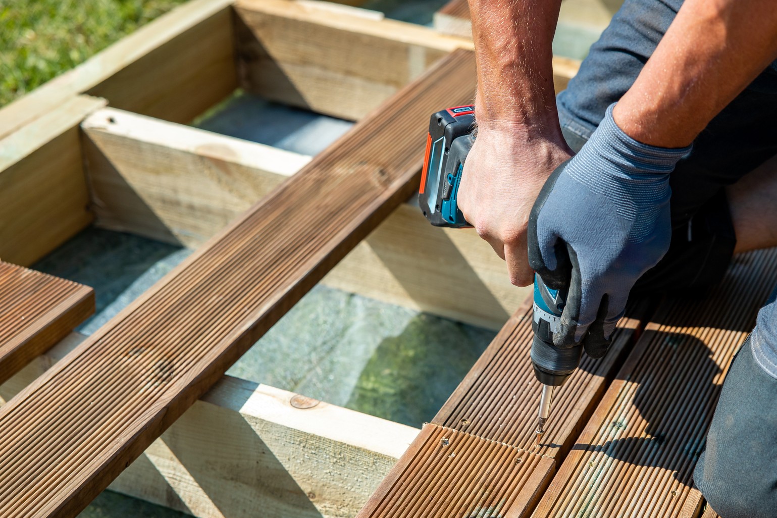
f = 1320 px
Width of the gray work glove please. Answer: About 4.2 in
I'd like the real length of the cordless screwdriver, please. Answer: About 10.0 in
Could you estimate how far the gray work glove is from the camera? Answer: About 39.4 in
